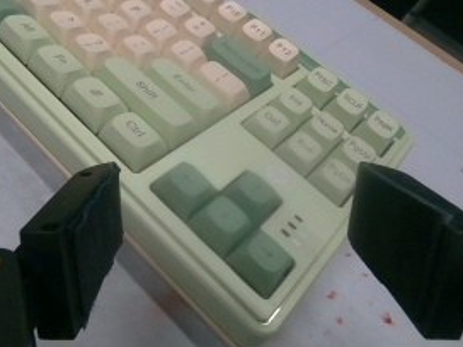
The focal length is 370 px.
Say which is nearer to the lens: the keyboard or the Ctrl key at (133, 140). Reply in plain English. The Ctrl key is closer to the camera.
What's the minimum gripper opening that fits around the Ctrl key at (133, 140)? I need it in cm. Reply in plain English. I'd estimate 2.3 cm.
I need the actual distance from the Ctrl key at (133, 140) to the keyboard at (154, 80), not the on-screen one. I need it in cm. Reply in plain English. Roughly 4.1 cm.
